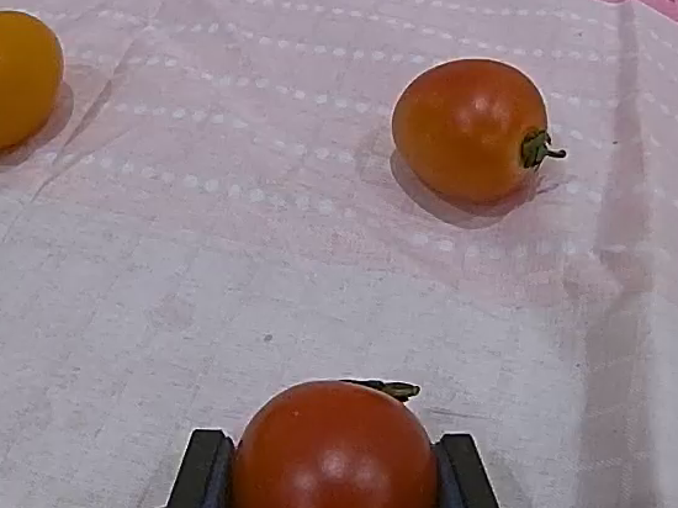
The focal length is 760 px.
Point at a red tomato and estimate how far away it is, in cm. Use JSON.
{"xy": [335, 486], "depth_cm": 9.9}
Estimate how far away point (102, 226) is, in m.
0.16
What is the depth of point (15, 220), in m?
0.17
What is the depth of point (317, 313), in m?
0.15
